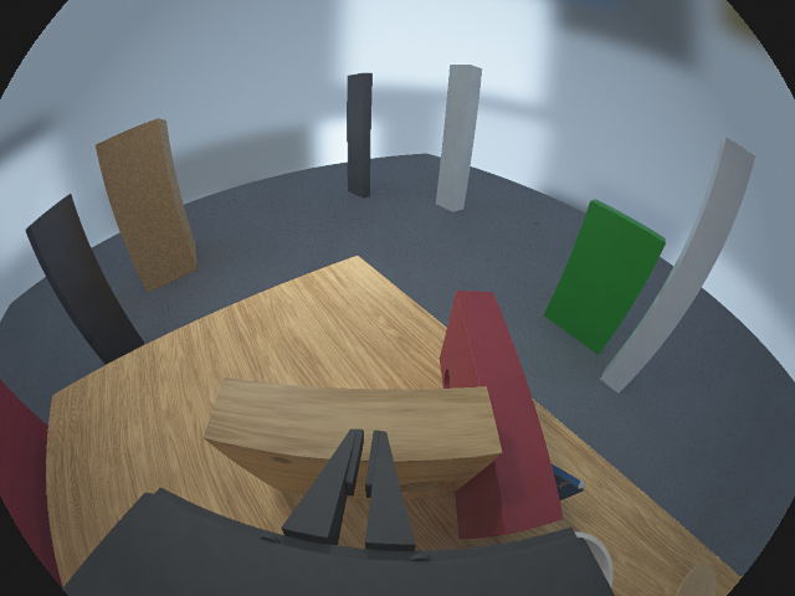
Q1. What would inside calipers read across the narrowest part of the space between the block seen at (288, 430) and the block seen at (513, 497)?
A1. 0.6 cm

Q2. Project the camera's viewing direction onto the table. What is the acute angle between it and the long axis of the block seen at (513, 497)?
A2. 3°

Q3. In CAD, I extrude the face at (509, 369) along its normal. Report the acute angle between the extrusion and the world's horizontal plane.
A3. 90°

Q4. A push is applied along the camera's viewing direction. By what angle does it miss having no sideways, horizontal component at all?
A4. 50°

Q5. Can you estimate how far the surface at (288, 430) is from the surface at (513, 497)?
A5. 11.6 cm

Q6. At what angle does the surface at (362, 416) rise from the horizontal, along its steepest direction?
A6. 0°

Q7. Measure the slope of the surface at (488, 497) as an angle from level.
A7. 90°

